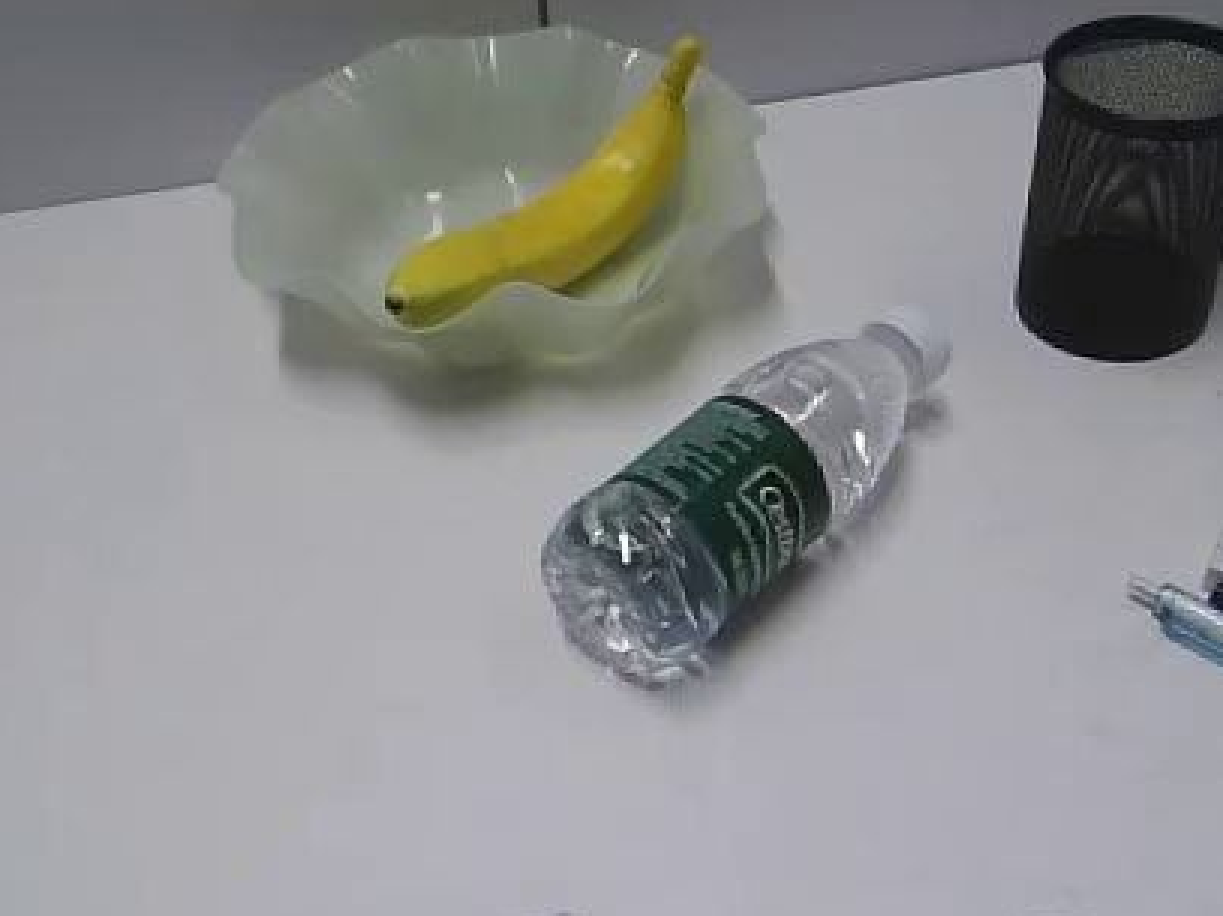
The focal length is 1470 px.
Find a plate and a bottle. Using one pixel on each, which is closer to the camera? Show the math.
Plate: at (295, 190), depth ≈ 60.3 cm
Bottle: at (731, 509), depth ≈ 44.9 cm
Comparison: 44.9 < 60.3
Answer: bottle
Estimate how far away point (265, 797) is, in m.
0.441
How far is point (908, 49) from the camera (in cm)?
72.9
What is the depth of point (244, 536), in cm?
51.9
